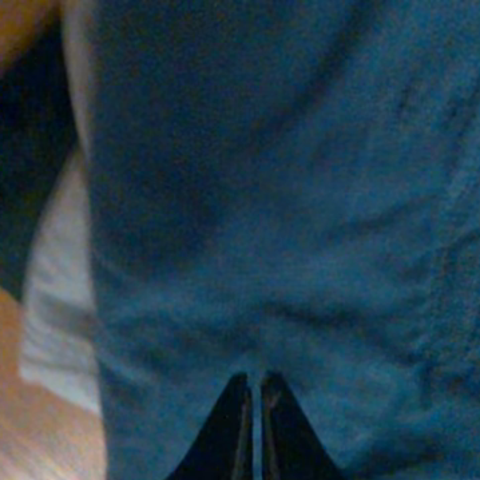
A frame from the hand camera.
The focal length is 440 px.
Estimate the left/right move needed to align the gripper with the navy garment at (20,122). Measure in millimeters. 115 millimeters to the left
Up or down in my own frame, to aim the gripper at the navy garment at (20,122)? up
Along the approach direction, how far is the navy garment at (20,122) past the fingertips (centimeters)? 14.0 centimeters
